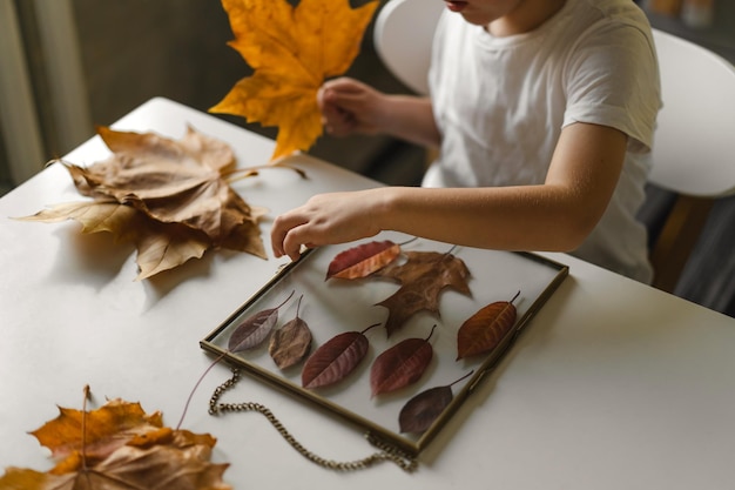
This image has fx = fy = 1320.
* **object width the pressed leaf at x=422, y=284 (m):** 0.07
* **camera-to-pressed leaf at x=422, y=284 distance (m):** 1.04
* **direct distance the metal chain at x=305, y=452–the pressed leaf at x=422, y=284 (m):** 0.19
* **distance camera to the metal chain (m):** 0.92
